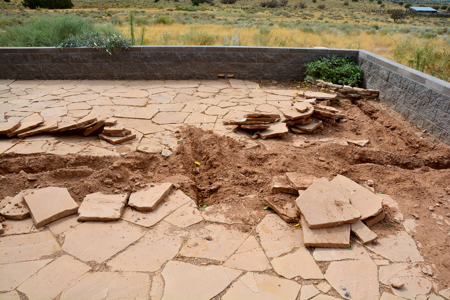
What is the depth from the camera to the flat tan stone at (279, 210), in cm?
291.8
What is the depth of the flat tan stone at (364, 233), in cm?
265.2
